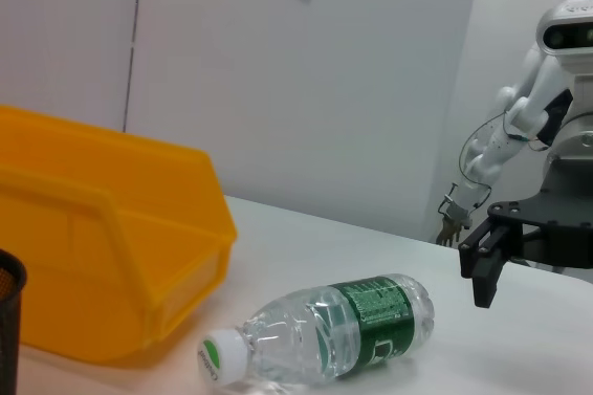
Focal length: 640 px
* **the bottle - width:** 6 cm
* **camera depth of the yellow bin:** 36 cm
